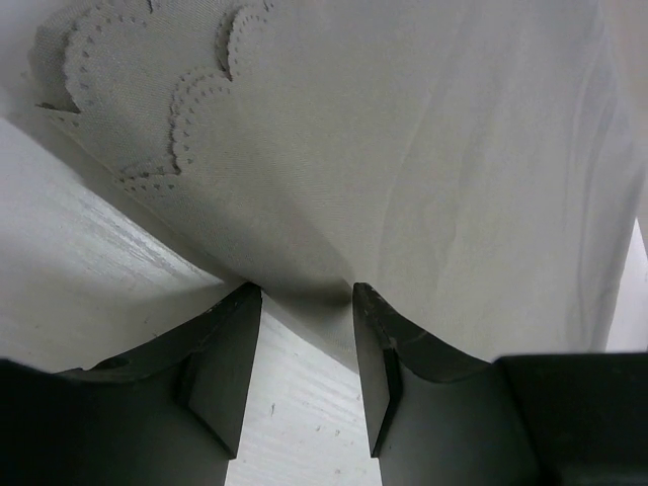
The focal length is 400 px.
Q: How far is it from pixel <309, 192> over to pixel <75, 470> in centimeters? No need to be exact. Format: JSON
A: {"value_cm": 12}
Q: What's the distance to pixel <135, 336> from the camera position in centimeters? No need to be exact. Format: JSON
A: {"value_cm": 12}
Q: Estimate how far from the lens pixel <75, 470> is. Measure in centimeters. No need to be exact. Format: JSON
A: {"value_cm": 4}
